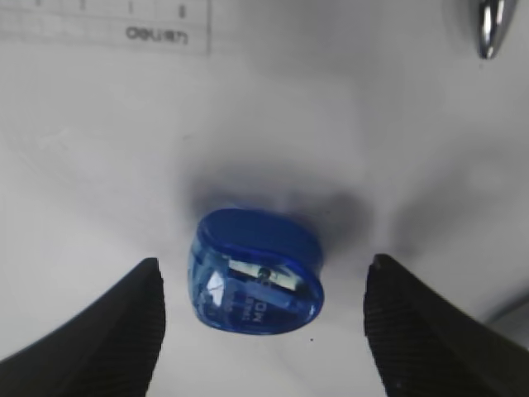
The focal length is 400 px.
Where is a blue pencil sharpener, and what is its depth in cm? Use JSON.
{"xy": [256, 262], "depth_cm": 11.2}
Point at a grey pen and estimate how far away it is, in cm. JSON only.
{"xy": [497, 12], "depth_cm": 8.0}
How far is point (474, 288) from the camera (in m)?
0.131
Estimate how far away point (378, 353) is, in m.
0.107
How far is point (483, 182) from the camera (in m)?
0.109
